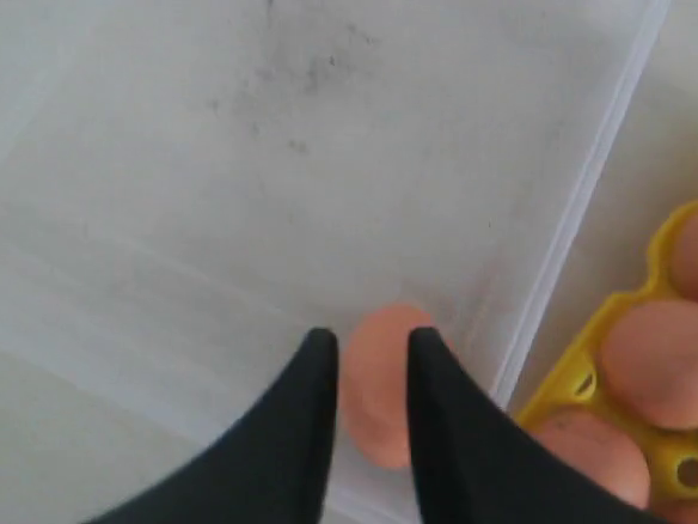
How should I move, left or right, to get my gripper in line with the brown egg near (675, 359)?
To reach the brown egg near (675, 359), the hand has to go right.
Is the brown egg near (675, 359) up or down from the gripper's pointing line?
In the tool frame, pointing straight at the brown egg near (675, 359) requires the gripper to move down.
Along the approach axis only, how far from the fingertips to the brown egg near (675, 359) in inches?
Projected onto the approach axis, the distance from the fingertips to the brown egg near (675, 359) comes to 2.0 inches.
